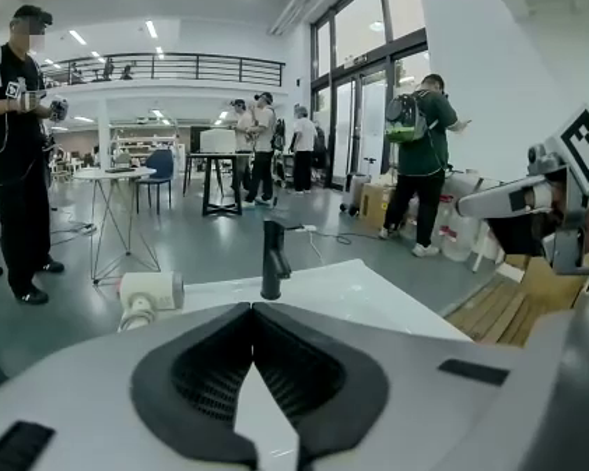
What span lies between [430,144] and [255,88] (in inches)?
196.49

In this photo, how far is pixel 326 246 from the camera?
1.89 m

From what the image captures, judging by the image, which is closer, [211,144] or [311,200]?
[211,144]

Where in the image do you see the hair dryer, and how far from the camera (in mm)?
(146,295), 310 mm

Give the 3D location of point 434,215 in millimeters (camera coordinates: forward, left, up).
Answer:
(1741, -1221, 136)

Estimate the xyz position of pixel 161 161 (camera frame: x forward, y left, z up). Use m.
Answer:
(2.189, 1.653, 0.911)

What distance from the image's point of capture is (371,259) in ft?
5.71

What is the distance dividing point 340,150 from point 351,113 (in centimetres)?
79.1

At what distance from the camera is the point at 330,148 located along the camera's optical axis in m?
4.45

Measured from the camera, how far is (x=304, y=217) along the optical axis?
8.464ft

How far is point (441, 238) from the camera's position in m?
1.90

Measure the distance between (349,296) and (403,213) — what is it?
188.4cm

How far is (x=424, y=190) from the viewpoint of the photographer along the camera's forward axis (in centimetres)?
173.3

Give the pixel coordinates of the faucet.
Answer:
(274, 260)

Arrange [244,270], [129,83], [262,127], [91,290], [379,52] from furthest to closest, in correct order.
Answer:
[129,83] → [379,52] → [262,127] → [244,270] → [91,290]

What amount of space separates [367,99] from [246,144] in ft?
8.32

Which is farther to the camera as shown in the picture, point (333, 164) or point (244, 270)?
point (333, 164)

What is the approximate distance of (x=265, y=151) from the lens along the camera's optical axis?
255.6 centimetres

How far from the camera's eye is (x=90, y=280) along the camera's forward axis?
921 mm
